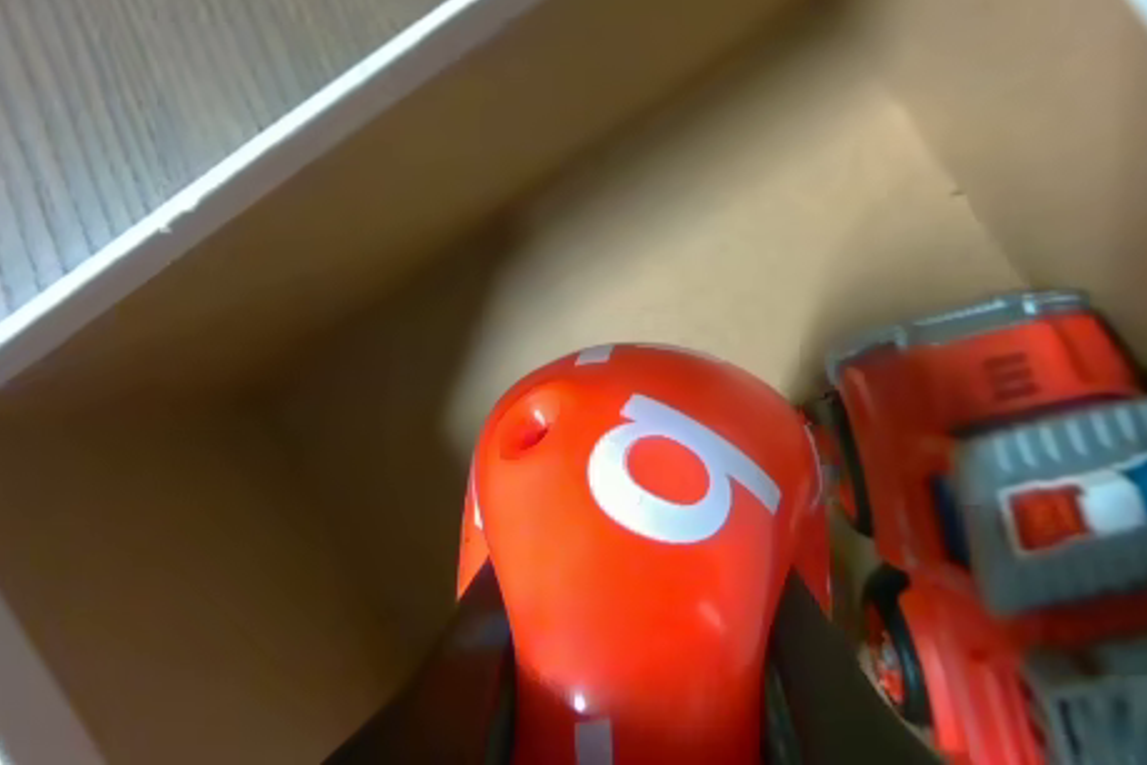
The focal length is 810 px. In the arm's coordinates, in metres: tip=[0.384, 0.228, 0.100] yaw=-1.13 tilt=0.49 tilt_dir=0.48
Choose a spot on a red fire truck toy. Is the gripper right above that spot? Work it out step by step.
Red fire truck toy: pixel (1058, 651)
Spot straight below the gripper: (630, 609)
Gap right in the picture ≈ 0.069 m
Gap up in the picture ≈ -0.018 m
Picture right, in the arm's axes = (cos(yaw), sin(yaw)) = (cos(-1.13), sin(-1.13)) = (0.427, -0.904)
Picture up, in the arm's axes = (-sin(yaw), cos(yaw)) = (0.904, 0.427)
Move = gap right × picture right + gap up × picture up = 0.069 × (0.427, -0.904) + (-0.018) × (0.904, 0.427) = (0.013, -0.070) m
Target = tip + move = (0.384, 0.228) + (0.013, -0.070) = (0.397, 0.158) m
Distance to move = √(0.013² + (-0.070)²) = 0.071 m
Lined up (within 0.02 m)? 0.071 ≥ 0.02, so no
